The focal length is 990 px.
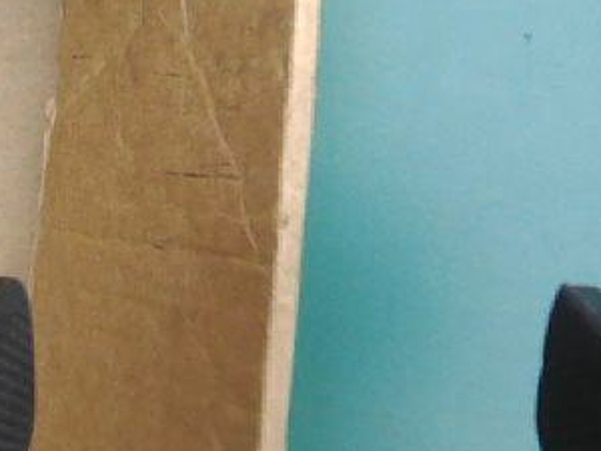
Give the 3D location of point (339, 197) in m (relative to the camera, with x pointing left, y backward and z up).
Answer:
(-0.011, -0.283, 0.008)

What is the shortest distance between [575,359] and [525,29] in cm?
18.5

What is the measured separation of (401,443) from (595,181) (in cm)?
9.1

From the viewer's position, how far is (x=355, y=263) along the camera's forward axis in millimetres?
284

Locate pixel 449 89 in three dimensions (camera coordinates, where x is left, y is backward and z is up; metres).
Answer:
(-0.043, -0.281, 0.039)

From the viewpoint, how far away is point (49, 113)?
0.884 feet

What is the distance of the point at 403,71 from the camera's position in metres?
0.281

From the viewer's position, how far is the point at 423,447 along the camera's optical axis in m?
0.286

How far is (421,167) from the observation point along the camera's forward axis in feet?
0.926

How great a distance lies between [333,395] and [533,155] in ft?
0.288

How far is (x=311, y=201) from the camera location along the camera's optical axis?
11.15 inches

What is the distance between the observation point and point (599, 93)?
280 millimetres

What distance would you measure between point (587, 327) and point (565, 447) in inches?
0.64

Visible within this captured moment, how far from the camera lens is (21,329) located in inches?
4.65

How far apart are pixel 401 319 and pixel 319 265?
27 mm

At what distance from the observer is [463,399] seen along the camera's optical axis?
0.286m

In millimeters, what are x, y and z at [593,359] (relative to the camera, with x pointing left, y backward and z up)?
(-30, -107, -14)
